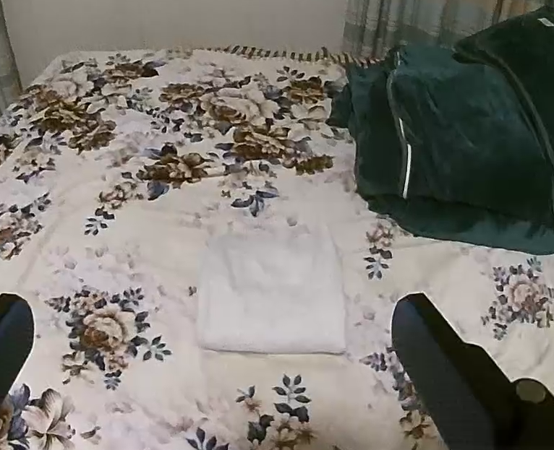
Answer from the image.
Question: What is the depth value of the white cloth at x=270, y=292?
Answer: 78.3 cm

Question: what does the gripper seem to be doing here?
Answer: it seems to be folding or picking up a small cloth on a bed.

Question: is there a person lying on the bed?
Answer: no, there's nobody on the bed.

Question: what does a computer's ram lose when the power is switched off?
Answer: the data stored in it

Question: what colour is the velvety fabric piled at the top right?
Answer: dark green

